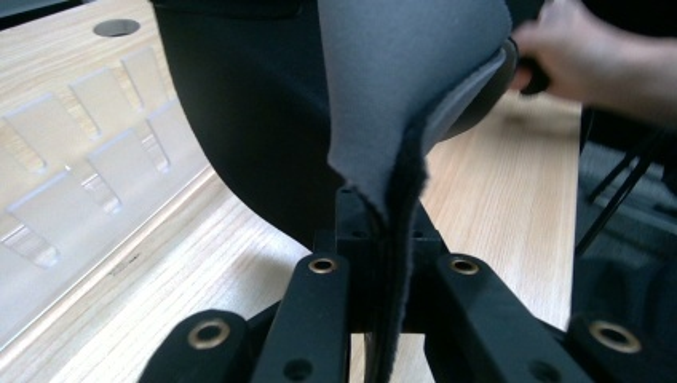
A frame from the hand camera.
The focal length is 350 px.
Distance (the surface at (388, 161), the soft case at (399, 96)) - 1.3cm
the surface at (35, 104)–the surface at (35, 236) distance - 8.5cm
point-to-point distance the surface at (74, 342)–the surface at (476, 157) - 30.1cm
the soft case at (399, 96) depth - 6.6cm
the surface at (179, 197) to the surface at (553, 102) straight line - 37.3cm
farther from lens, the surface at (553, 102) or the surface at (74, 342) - The surface at (553, 102)
